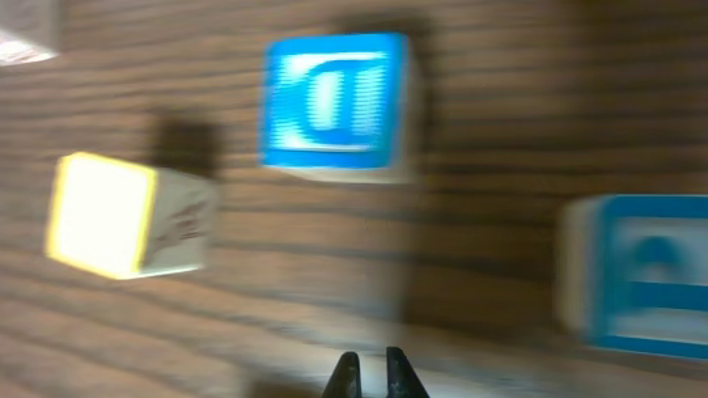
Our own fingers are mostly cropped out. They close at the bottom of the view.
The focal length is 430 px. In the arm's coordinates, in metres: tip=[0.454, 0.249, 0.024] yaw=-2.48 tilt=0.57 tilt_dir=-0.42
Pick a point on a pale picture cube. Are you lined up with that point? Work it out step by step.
Pale picture cube: at (134, 210)
Going straight down, the gripper lands at: (389, 361)
Offset right in the picture ≈ -0.061 m
Offset up in the picture ≈ 0.042 m
Picture right, in the arm's axes = (cos(yaw), sin(yaw)) = (cos(-2.48), sin(-2.48)) = (-0.789, -0.614)
Picture up, in the arm's axes = (-sin(yaw), cos(yaw)) = (0.614, -0.789)
Move = offset right × picture right + offset up × picture up = -0.061 × (-0.789, -0.614) + 0.042 × (0.614, -0.789) = (0.074, 0.004) m
New position = tip + move = (0.454, 0.249) + (0.074, 0.004) = (0.528, 0.253) m
Distance to move = √(0.074² + 0.004²) = 0.074 m
Lined up (within 0.02 m)? 0.074 ≥ 0.02, so no
